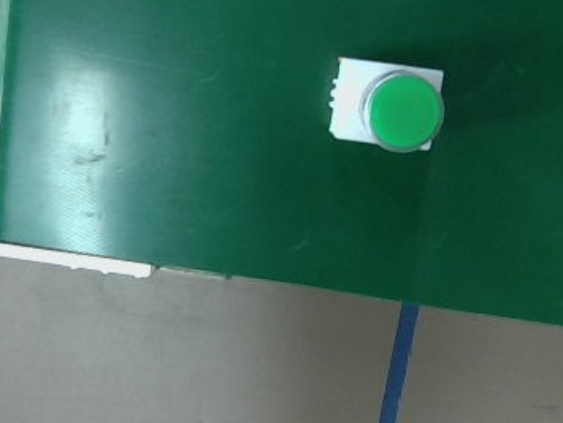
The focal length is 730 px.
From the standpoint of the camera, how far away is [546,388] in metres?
0.424

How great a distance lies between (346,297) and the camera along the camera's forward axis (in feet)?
1.335

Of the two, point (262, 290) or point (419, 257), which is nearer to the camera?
point (419, 257)

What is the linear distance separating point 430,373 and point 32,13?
0.282m

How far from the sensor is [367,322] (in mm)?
411

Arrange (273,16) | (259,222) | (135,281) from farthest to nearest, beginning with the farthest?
(135,281)
(259,222)
(273,16)

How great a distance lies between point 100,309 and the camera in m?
0.406

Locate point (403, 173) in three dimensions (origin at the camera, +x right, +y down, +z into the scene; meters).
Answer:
(0.053, -0.017, 0.320)

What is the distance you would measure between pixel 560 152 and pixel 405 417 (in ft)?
0.610

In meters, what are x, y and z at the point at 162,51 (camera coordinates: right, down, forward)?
(-0.050, -0.067, 0.304)

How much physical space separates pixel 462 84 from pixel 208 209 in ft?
0.399

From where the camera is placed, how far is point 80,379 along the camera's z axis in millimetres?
416

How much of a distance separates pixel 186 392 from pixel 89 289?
3.18 inches

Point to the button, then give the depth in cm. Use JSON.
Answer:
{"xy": [392, 110], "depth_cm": 27.4}

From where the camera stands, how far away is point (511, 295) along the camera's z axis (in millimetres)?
334

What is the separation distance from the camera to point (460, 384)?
422 millimetres

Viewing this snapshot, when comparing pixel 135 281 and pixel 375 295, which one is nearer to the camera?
pixel 375 295

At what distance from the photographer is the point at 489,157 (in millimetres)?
320
